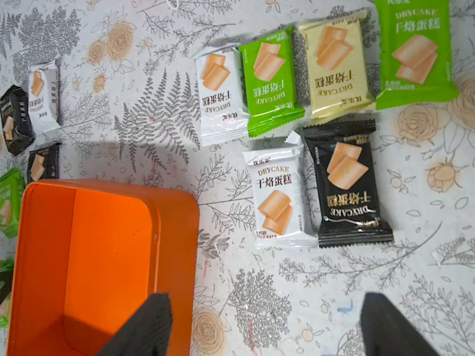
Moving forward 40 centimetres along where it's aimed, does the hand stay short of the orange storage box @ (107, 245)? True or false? False.
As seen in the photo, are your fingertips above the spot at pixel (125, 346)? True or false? True.
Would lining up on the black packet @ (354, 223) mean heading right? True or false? True.
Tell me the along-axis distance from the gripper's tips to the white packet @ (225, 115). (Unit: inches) ~7.3 inches.
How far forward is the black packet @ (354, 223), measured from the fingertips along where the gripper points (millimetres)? ~103 millimetres.
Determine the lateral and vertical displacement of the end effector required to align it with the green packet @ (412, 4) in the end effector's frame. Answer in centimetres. Right: 10.2 centimetres, up: 7.8 centimetres.
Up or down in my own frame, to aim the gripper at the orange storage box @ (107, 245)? Down.
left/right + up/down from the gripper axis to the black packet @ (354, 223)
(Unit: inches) Right: 2.5 inches, down: 2.2 inches.
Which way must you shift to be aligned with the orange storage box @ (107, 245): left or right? Left.
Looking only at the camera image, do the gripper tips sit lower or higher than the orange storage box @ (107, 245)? Lower.
